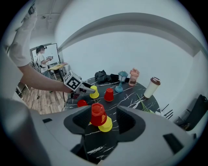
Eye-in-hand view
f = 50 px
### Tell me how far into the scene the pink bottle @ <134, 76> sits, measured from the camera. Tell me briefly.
17.7 inches, roughly.

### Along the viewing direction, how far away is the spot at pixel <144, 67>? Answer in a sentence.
Its depth is about 18.9 inches.

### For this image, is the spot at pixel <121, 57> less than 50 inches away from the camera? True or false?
true

